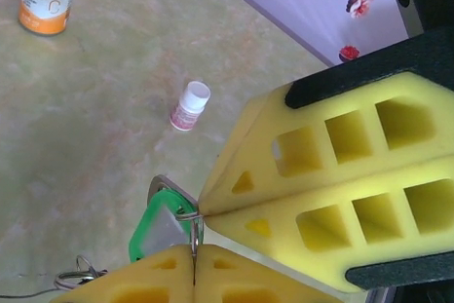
the tiny white bottle at (191, 106) estimated length - 57 mm
width of the tiny white bottle at (191, 106) - 26 mm
the tiny white bottle at (191, 106) depth estimate - 391 mm
